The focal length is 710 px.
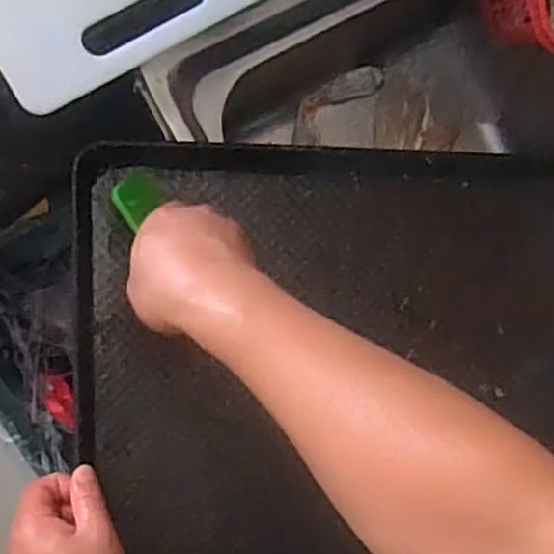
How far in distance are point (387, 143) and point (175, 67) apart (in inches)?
12.18

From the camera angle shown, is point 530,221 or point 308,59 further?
point 308,59

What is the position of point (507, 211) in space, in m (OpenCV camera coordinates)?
(0.209, -0.058, 0.668)

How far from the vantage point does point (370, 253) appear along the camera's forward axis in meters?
0.632

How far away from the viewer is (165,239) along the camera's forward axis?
0.461 meters

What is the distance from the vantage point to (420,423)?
343mm

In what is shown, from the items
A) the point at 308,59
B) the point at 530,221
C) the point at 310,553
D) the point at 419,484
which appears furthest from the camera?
the point at 308,59

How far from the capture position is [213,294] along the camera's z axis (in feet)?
1.351

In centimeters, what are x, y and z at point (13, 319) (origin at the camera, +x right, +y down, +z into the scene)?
(-32.3, 5.3, 85.0)

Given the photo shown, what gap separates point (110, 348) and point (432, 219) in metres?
0.305

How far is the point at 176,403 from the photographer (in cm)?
57.4

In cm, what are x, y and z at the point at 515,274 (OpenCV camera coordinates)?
(21.8, -0.1, 66.8)

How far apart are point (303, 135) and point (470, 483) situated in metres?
0.554

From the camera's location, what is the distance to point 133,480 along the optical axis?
55.7 centimetres

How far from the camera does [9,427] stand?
0.836 m

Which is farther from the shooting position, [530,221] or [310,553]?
[530,221]

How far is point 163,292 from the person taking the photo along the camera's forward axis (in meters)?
0.431

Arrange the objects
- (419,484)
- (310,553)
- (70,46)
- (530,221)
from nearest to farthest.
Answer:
(419,484) < (70,46) < (310,553) < (530,221)

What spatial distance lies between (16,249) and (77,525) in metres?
0.463

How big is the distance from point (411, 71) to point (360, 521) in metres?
0.580

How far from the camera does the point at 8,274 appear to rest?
0.849m

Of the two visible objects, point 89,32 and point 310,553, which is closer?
point 89,32

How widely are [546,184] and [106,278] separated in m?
0.408
